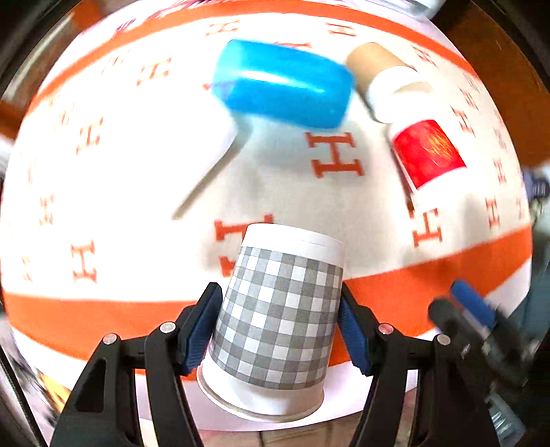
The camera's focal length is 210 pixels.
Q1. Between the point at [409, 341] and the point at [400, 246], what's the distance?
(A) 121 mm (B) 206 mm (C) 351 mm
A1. (A)

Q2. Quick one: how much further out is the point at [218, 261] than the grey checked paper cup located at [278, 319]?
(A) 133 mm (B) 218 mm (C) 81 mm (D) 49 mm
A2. (C)

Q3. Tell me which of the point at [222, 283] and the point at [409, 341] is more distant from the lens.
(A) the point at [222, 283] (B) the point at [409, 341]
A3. (A)

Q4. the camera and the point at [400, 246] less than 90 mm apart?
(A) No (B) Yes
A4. (A)

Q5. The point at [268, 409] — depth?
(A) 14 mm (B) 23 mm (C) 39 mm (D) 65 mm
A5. (D)

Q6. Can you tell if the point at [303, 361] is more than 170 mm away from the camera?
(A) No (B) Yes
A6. (A)

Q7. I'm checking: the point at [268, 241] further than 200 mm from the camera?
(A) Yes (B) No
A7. (B)

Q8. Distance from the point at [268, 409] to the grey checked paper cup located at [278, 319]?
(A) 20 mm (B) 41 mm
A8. (B)

